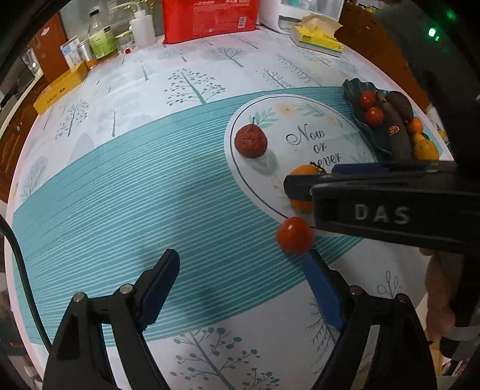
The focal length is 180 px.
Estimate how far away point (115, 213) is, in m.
0.149
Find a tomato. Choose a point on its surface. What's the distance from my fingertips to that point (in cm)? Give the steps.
Where the fingertips would meet: at (238, 251), depth ≈ 13.1 cm
Tomato: at (295, 235), depth ≈ 12.9 cm
Forward = object depth − fingertip depth = 12.9 − 13.1 = -0.2 cm
Right of the fingertips ≈ 4.1 cm
Down from the fingertips ≈ -1.2 cm
Total distance = √(forward² + right² + down²) = √((-0.2)² + 4.1² + (-1.2)²) = 4.3 cm
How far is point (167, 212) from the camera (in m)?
0.153
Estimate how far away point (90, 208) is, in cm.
14.9
